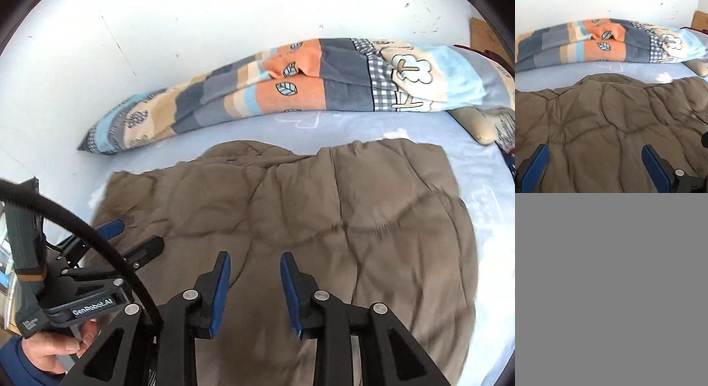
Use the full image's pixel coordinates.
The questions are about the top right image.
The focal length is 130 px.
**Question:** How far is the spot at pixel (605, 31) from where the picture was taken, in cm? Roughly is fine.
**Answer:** 48cm.

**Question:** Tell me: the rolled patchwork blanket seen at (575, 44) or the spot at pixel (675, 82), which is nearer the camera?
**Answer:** The spot at pixel (675, 82).

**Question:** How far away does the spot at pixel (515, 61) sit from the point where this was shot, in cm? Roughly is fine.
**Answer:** 39cm.

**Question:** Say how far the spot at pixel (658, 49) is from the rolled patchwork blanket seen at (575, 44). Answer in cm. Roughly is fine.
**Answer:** 35cm.

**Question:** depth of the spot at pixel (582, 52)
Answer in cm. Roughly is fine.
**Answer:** 46cm.

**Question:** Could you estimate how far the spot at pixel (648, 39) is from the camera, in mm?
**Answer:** 504mm.

